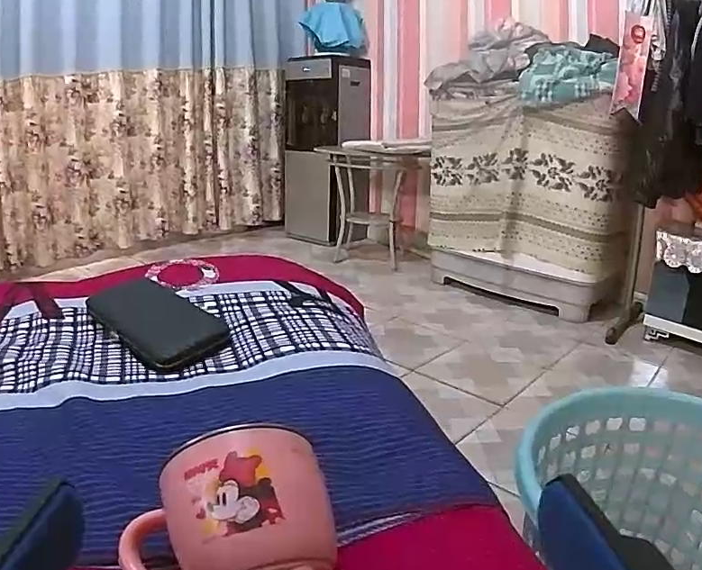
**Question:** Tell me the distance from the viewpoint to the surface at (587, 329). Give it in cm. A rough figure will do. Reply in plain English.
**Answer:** From where the picture was taken, the surface at (587, 329) is about 191 cm away.

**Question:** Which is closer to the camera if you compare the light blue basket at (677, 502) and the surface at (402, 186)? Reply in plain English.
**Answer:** Of the light blue basket at (677, 502) and the surface at (402, 186), the lower depth value goes to the light blue basket at (677, 502).

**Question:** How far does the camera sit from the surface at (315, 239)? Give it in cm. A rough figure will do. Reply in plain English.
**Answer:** The camera is separated from the surface at (315, 239) by 300 cm.

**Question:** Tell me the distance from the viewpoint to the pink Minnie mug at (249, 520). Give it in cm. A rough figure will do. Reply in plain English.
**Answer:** Looking through the camera, the pink Minnie mug at (249, 520) is about 20 cm away.

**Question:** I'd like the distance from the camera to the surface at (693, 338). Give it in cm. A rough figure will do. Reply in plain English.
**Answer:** The surface at (693, 338) sits 171 cm from the camera.

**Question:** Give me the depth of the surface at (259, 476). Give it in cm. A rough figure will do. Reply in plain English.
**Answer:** Judging by eye, the surface at (259, 476) is 22 cm from the camera.

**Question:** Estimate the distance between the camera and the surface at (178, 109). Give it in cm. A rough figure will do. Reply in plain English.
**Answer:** The surface at (178, 109) lies at roughly 268 cm from the camera.

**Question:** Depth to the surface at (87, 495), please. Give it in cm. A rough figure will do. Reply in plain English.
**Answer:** The surface at (87, 495) appears at a camera distance of 28 cm.

